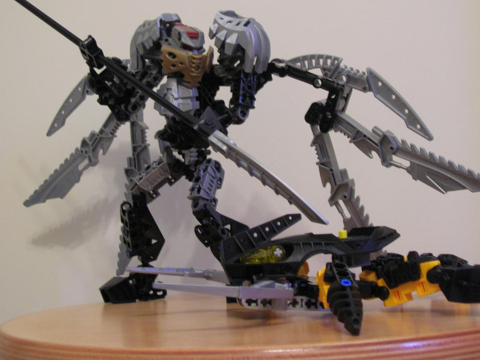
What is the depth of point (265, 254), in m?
0.533
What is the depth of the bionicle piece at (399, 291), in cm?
53.2
